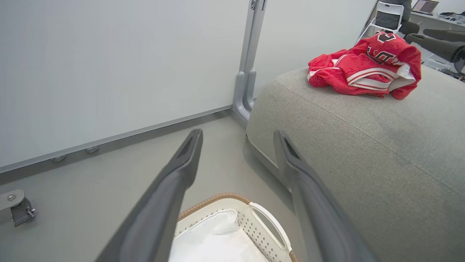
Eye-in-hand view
### in camera coordinates (x right, y down, z forward), what is the position of the clothing? use inches.
(12.9, -6.1, 15.7)

